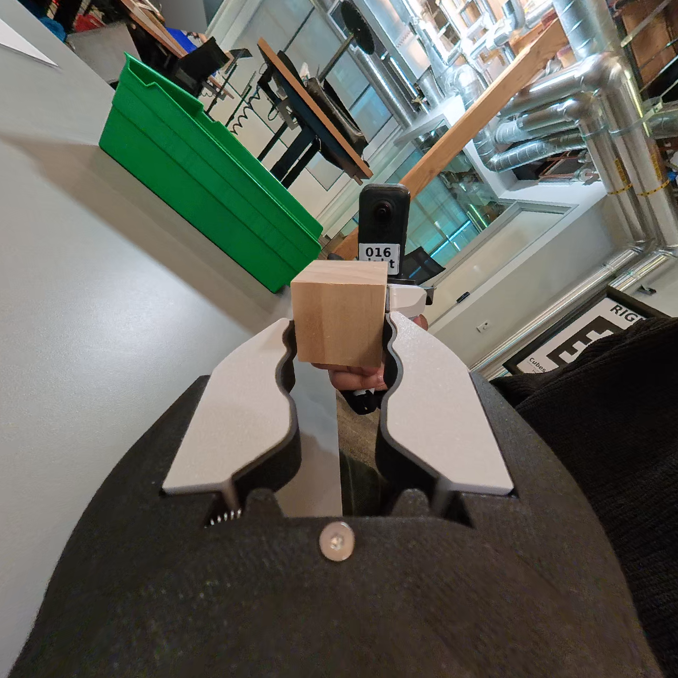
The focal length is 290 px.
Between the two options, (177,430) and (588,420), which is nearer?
(177,430)

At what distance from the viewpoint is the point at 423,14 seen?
11.365ft

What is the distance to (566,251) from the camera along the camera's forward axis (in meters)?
2.788

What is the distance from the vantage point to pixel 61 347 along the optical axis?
164 mm

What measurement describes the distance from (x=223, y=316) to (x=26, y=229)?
146 mm

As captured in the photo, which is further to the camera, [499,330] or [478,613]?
[499,330]

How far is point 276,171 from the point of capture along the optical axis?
1.602 meters

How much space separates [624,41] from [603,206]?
1136 millimetres

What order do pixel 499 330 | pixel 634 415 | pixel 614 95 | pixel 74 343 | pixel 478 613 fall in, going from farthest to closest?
pixel 499 330 → pixel 614 95 → pixel 634 415 → pixel 74 343 → pixel 478 613

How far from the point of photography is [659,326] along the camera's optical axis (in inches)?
10.96

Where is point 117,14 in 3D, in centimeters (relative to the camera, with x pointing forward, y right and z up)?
(207.8, -153.8, 226.3)

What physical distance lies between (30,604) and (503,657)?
14.7 centimetres

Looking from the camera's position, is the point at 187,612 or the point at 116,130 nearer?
the point at 187,612

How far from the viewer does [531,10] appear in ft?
7.207

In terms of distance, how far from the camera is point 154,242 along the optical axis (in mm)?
301

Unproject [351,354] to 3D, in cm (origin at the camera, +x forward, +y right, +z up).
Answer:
(13.0, 0.6, -0.7)

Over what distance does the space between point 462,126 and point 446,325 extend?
1.777 m

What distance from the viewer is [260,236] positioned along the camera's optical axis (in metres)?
0.395

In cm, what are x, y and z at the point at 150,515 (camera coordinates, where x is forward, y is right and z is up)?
(5.8, -3.7, -3.4)

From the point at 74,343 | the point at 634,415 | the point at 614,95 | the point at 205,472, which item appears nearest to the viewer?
the point at 205,472

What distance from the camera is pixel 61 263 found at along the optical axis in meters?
0.202

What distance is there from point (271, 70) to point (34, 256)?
1.831 meters

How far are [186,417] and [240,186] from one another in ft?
1.190
